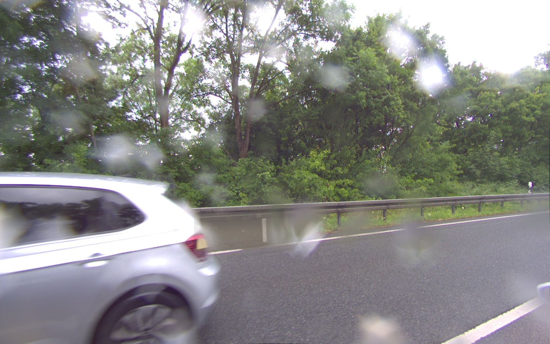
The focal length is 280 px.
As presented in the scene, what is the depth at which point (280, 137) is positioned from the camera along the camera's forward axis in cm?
1302

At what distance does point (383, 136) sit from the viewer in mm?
15859

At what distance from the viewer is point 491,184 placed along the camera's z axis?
1803 cm

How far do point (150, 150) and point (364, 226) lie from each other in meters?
7.32

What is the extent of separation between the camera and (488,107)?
19246 millimetres

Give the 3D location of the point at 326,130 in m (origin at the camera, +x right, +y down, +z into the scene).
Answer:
(2.27, -1.94, 13.00)

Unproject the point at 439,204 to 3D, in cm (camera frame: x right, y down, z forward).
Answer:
(753, 136, 1305)

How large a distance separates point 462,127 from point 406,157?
28.8 feet

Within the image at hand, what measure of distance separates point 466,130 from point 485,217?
12.4m

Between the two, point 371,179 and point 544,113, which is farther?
point 544,113

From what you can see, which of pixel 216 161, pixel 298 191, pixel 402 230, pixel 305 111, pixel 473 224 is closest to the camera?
pixel 402 230

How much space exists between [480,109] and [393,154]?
30.4 ft

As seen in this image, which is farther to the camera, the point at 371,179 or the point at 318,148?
the point at 371,179

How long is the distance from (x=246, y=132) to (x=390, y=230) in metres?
7.70

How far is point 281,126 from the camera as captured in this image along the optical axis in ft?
50.6

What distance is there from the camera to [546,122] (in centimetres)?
2237

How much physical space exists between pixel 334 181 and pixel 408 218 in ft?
11.8

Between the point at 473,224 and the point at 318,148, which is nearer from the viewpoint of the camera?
the point at 473,224

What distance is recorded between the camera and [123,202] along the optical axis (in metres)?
2.36

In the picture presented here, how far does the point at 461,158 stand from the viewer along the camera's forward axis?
768 inches

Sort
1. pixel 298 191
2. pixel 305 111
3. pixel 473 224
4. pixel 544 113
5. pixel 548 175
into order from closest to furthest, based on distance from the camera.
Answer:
1. pixel 473 224
2. pixel 298 191
3. pixel 305 111
4. pixel 544 113
5. pixel 548 175

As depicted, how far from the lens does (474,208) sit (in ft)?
40.5

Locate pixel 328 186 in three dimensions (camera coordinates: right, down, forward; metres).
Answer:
(2.14, 0.49, 11.69)
